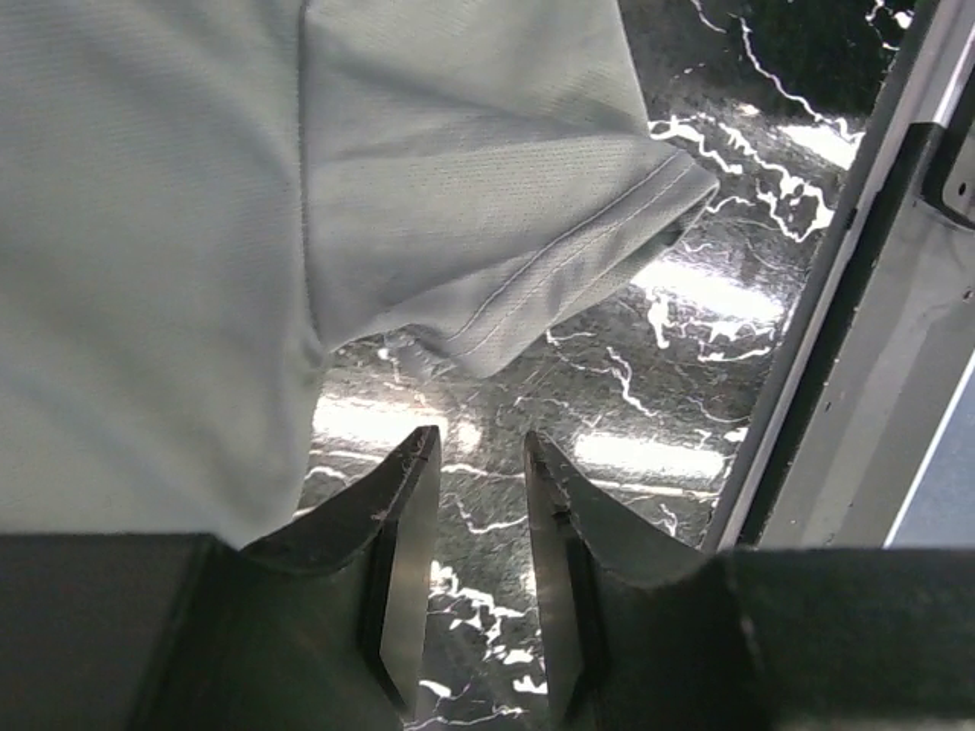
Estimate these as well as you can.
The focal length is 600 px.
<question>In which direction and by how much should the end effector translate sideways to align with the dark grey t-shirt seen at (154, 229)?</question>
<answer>0.086m left, more or less.</answer>
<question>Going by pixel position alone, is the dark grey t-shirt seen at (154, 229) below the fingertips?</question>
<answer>No.</answer>
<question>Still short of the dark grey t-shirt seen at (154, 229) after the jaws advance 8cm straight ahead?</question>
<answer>No</answer>
